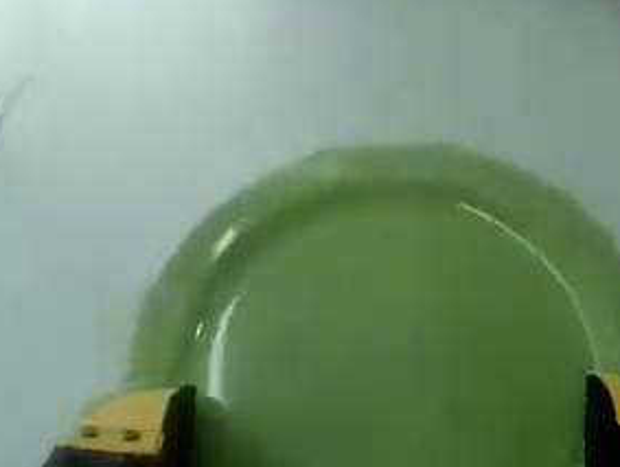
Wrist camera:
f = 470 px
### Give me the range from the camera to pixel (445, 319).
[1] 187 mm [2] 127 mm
[2]

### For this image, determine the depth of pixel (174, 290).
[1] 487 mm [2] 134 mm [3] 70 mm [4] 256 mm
[2]

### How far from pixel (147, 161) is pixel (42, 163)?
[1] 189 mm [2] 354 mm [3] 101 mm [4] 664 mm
[3]

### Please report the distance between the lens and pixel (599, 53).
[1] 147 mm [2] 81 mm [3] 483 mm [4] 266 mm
[4]

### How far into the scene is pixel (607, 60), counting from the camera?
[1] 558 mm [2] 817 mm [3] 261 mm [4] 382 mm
[3]

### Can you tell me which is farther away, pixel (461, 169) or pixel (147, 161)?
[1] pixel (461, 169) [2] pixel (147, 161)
[2]

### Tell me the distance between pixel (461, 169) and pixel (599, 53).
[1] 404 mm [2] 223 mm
[2]

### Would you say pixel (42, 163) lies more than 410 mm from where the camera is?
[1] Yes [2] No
[2]

